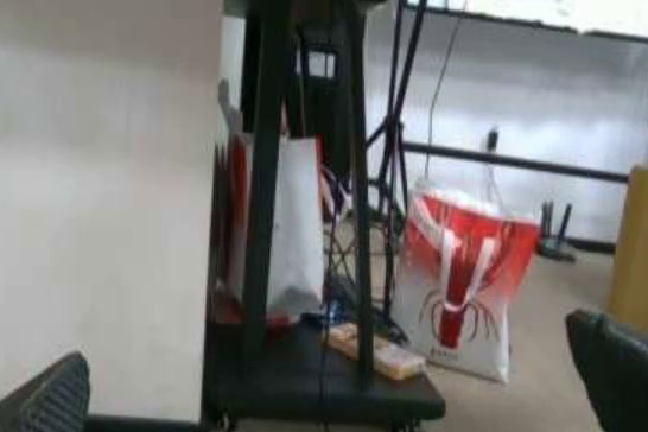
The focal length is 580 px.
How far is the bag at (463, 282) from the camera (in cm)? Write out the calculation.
Real size: about 26.0 cm
Opposite edges: (399, 269), (515, 293)
Size in the image = sqrt((515 - 399)^2 + (293 - 269)^2) = 118 px
Depth = focal length * real size / size in the image = 580 * 26.0 / 118 = 127.8 cm
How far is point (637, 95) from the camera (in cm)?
297.7
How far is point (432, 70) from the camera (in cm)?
286.0
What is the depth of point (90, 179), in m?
0.79
